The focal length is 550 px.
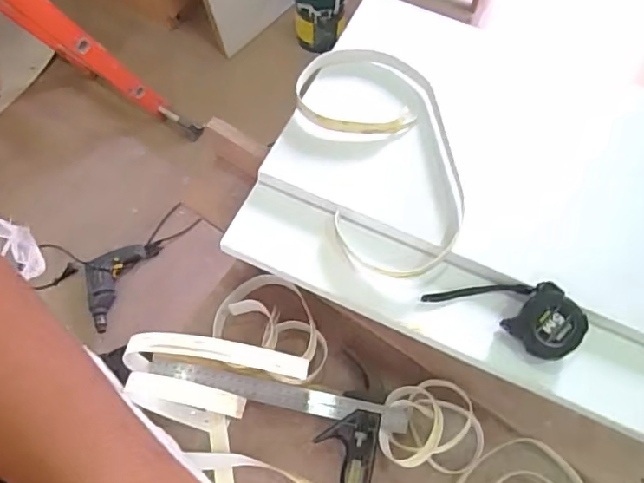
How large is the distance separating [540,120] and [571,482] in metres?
0.458

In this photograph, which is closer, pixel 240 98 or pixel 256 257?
pixel 256 257

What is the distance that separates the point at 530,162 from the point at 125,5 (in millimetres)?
1752

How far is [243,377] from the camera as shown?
0.640 metres

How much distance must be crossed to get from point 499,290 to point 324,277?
0.192 meters

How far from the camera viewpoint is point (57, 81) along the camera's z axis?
5.751 ft

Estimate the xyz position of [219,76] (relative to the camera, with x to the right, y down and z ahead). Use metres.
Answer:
(-0.402, -0.647, 2.134)

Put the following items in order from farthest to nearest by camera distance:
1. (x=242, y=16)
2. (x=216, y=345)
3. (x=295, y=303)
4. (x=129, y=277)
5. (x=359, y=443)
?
(x=242, y=16)
(x=129, y=277)
(x=295, y=303)
(x=359, y=443)
(x=216, y=345)

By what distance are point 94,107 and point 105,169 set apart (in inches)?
8.65

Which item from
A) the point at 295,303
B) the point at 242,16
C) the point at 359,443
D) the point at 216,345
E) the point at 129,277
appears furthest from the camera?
the point at 242,16

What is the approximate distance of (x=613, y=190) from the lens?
707 mm

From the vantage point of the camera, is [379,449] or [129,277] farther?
[129,277]

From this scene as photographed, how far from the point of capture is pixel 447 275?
23.87 inches

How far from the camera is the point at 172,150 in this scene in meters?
1.648

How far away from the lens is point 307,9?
1706mm

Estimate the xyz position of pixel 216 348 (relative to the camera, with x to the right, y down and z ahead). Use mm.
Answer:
(-108, 109, 554)

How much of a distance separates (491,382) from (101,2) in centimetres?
201.5

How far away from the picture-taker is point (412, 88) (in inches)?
26.87

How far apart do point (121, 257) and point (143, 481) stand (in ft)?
4.415

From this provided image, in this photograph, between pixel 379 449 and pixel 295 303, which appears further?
pixel 295 303

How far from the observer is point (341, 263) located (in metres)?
0.612

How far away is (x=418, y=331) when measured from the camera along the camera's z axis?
58.7 centimetres

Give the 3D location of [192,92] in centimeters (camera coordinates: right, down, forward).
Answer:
(-53.3, -61.4, 223.7)
